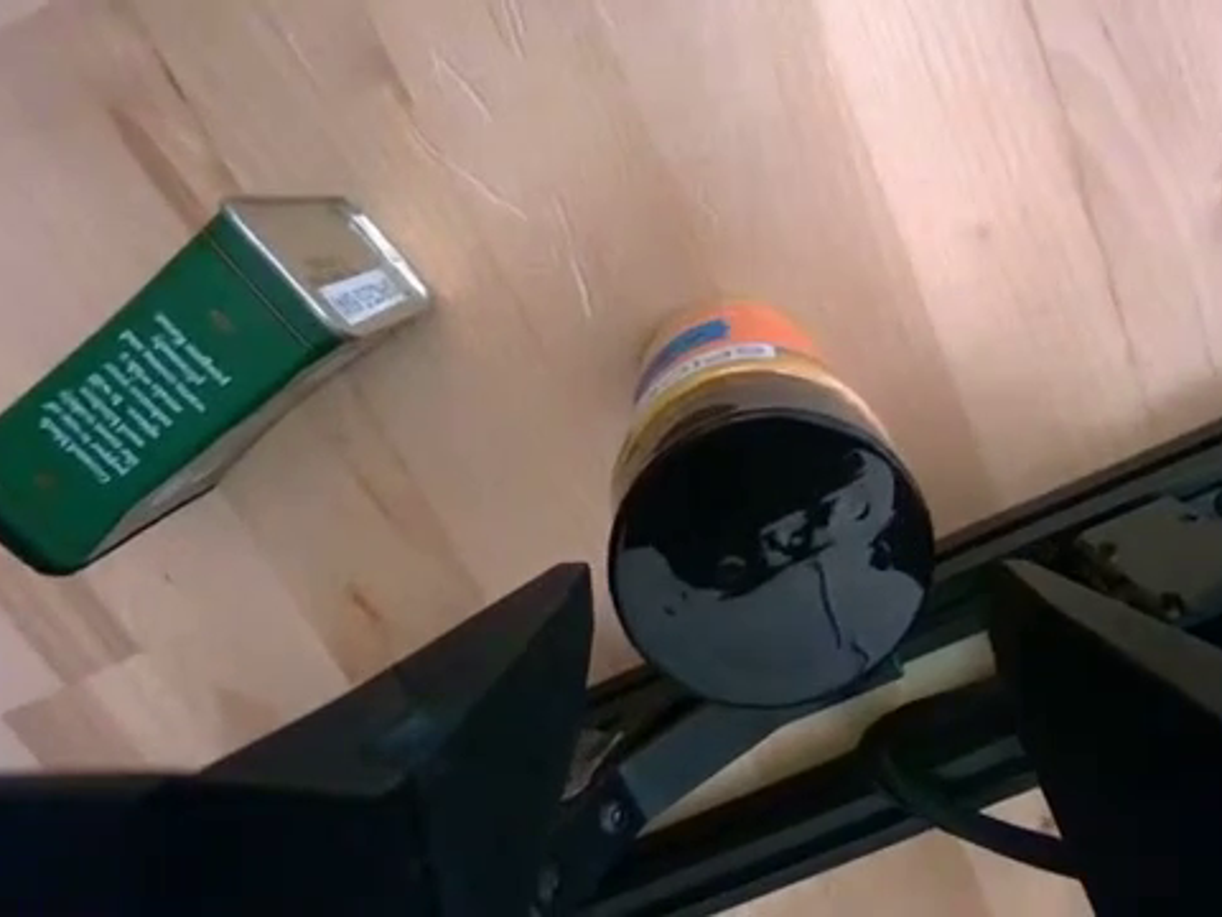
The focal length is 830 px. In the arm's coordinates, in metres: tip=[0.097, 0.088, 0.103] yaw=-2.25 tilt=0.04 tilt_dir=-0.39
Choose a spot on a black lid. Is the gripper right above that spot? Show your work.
Black lid: pixel (765, 520)
Spot straight below the gripper: (802, 586)
Error right in the image ≈ -0.005 m
Error up in the image ≈ 0.010 m
Image right, in the arm's axes = (cos(yaw), sin(yaw)) = (cos(-2.25), sin(-2.25)) = (-0.628, -0.778)
Image up, in the arm's axes = (-sin(yaw), cos(yaw)) = (0.778, -0.628)
Move = error right × image right + error up × image up = -0.005 × (-0.628, -0.778) + 0.010 × (0.778, -0.628) = (0.011, -0.002) m
New position = tip + move = (0.097, 0.088) + (0.011, -0.002) = (0.108, 0.086) m
Distance to move = √(0.011² + (-0.002)²) = 0.011 m
Lined up (within 0.02 m)? 0.011 < 0.02, so yes
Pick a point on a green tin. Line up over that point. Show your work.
Green tin: pixel (159, 383)
Spot straight below the gripper: (802, 586)
Error right in the image ≈ -0.115 m
Error up in the image ≈ 0.019 m
Image right, in the arm's axes = (cos(yaw), sin(yaw)) = (cos(-2.25), sin(-2.25)) = (-0.628, -0.778)
Image up, in the arm's axes = (-sin(yaw), cos(yaw)) = (0.778, -0.628)
Move = error right × image right + error up × image up = -0.115 × (-0.628, -0.778) + 0.019 × (0.778, -0.628) = (0.087, 0.078) m
New position = tip + move = (0.097, 0.088) + (0.087, 0.078) = (0.184, 0.166) m
Distance to move = √(0.087² + 0.078²) = 0.117 m
Already lined up (within 0.02 m)? 0.117 ≥ 0.02, so no
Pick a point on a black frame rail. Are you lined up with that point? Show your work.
Black frame rail: pixel (1139, 497)
Spot straight below the gripper: (802, 586)
Error right in the image ≈ 0.094 m
Error up in the image ≈ -0.022 m (as if seen from straight overhead; perspective puts the point's pixel above the landing spot)
Image right, in the arm's axes = (cos(yaw), sin(yaw)) = (cos(-2.25), sin(-2.25)) = (-0.628, -0.778)
Image up, in the arm's axes = (-sin(yaw), cos(yaw)) = (0.778, -0.628)
Move = error right × image right + error up × image up = 0.094 × (-0.628, -0.778) + (-0.022) × (0.778, -0.628) = (-0.076, -0.059) m
New position = tip + move = (0.097, 0.088) + (-0.076, -0.059) = (0.021, 0.029) m
Distance to move = √((-0.076)² + (-0.059)²) = 0.096 m
Lined up (within 0.02 m)? 0.096 ≥ 0.02, so no
